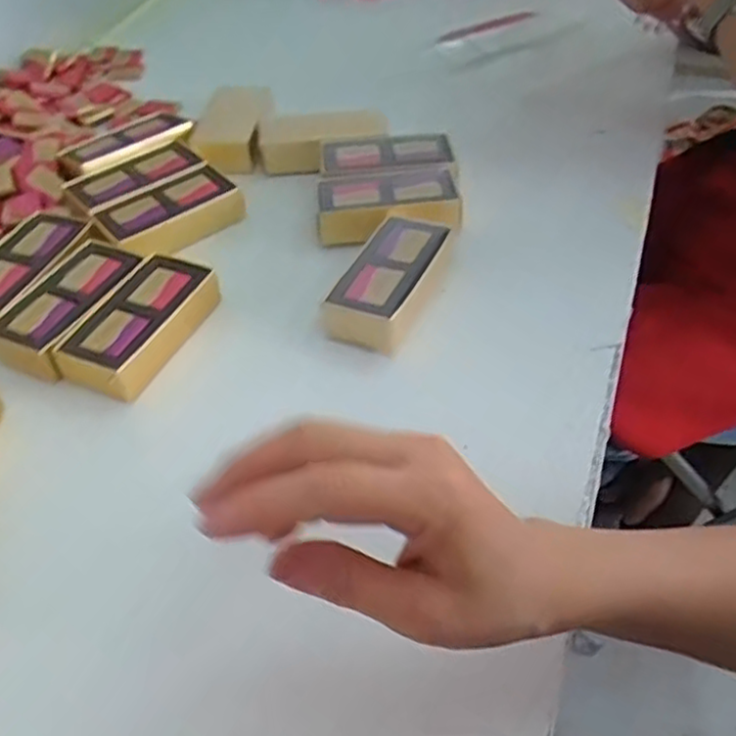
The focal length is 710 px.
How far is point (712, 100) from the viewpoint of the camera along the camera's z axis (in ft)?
4.361

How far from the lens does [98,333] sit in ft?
1.585

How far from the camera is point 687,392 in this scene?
0.739 meters

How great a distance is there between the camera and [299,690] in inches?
13.60

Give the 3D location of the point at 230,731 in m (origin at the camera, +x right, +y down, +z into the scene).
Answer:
(-0.064, 0.170, 0.333)

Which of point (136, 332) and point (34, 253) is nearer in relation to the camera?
point (136, 332)

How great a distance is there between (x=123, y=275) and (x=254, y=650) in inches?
11.57

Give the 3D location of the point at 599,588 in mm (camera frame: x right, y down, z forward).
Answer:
(92, 87, 281)

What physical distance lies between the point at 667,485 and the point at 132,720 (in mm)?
886

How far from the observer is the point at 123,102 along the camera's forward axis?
77.2cm

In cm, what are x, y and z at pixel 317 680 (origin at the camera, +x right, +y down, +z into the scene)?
(-2.5, 15.4, 34.9)

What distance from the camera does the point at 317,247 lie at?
0.580 meters

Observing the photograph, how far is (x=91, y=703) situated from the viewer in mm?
339

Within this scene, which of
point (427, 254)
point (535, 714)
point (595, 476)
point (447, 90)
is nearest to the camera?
point (535, 714)

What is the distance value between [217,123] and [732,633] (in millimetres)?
602

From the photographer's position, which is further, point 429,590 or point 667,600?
point 667,600

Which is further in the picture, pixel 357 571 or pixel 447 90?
pixel 447 90

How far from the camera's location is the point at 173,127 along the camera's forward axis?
0.663 meters

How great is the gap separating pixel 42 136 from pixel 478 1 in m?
0.528

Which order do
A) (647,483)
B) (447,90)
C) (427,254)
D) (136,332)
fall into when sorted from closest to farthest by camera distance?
(136,332) → (427,254) → (447,90) → (647,483)

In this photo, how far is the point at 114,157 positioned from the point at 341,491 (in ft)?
1.676

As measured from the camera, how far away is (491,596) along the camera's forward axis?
0.247m

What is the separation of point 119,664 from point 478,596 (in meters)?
0.207
